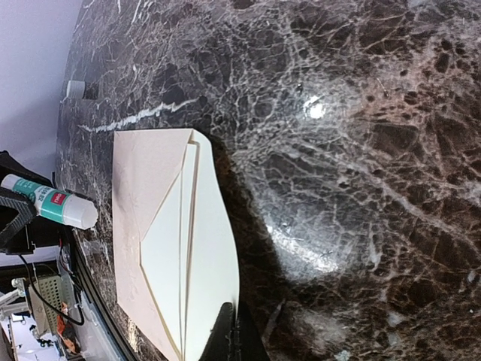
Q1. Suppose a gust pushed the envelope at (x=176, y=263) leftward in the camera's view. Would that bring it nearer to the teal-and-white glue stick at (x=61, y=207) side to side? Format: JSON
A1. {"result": "yes"}

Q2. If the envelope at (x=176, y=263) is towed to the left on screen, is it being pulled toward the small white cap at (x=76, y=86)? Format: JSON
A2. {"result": "yes"}

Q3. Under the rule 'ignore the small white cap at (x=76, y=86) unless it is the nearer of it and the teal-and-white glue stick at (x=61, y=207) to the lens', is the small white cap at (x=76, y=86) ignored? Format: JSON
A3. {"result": "yes"}

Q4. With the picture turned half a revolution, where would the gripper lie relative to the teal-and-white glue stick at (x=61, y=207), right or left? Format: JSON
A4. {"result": "left"}

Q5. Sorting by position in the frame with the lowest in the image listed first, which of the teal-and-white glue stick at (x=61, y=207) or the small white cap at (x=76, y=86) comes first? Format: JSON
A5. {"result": "the teal-and-white glue stick"}

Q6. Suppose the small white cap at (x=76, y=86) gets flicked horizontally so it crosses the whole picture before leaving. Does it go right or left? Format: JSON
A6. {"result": "right"}

